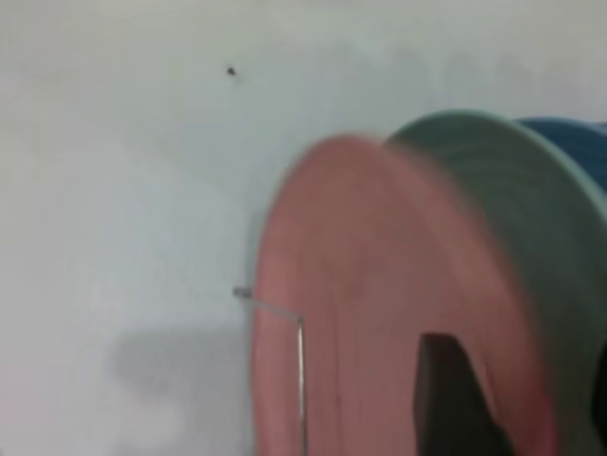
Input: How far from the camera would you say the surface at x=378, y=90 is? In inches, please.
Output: around 13.8 in
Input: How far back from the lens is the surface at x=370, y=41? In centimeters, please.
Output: around 35.3 cm
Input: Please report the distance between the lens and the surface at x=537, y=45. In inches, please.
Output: around 15.2 in
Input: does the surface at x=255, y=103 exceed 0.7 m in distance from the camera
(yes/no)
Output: no
